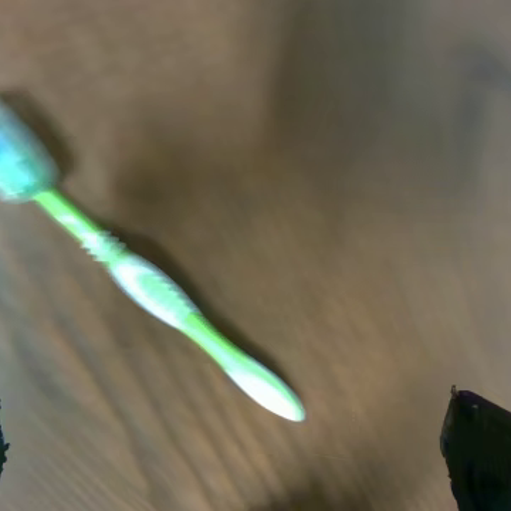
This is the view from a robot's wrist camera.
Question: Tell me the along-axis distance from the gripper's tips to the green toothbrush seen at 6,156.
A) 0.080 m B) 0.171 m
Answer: A) 0.080 m

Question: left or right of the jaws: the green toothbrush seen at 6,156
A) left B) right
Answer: A) left

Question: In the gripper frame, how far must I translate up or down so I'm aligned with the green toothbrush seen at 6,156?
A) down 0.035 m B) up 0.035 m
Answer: B) up 0.035 m

